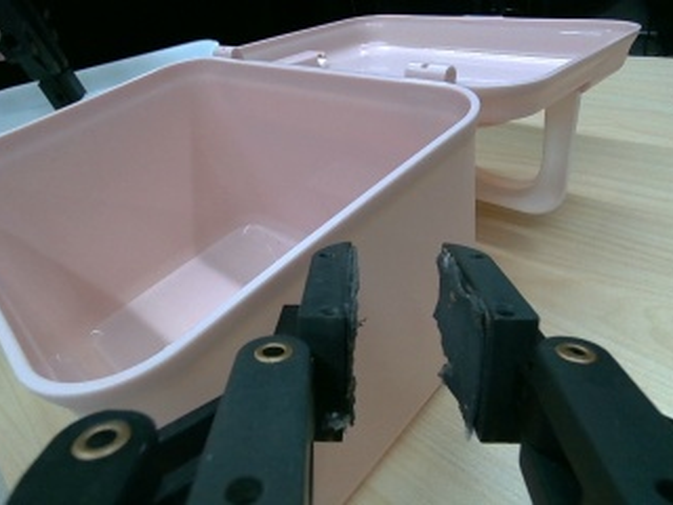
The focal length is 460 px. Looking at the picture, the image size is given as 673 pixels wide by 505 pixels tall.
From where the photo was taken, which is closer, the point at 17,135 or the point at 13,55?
the point at 17,135

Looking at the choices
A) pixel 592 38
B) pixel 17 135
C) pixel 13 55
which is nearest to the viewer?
pixel 17 135

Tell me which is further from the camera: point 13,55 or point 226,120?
point 13,55

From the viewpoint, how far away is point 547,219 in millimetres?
289

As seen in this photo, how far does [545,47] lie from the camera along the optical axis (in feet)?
0.934

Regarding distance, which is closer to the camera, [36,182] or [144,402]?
[144,402]

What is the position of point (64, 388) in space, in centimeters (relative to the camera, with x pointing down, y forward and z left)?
(2.2, 7.6, 4.4)

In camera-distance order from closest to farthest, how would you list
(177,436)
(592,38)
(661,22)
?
(177,436) → (592,38) → (661,22)

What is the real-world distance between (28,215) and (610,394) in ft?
0.932

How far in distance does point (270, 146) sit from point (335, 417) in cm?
22.8

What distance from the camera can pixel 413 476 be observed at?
0.188 meters

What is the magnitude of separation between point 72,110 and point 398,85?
18.4 cm

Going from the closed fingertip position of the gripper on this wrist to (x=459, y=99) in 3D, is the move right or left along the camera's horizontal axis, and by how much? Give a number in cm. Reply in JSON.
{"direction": "right", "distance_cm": 3.1}

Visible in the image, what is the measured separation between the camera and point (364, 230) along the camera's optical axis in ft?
0.367

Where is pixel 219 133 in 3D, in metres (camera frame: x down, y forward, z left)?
(-0.078, 0.303, 0.076)

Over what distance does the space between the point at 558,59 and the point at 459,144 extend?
7.39 inches

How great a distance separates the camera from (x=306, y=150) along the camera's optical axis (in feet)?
0.844

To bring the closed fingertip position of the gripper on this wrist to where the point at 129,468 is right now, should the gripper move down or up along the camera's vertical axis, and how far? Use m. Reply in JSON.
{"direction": "down", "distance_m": 0.019}

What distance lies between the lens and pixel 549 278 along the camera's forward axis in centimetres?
25.2

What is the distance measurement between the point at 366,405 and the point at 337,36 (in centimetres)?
30.6

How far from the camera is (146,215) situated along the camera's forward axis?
301 millimetres

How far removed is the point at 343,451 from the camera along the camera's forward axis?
16.4cm

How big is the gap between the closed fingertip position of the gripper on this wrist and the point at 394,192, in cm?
2.3

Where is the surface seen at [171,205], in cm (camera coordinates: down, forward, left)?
(-3.2, 31.1, 11.0)

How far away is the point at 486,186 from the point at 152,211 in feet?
0.708

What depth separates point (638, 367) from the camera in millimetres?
200

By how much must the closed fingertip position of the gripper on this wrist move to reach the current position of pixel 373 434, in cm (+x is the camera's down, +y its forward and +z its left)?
(6.4, 6.6, -0.1)
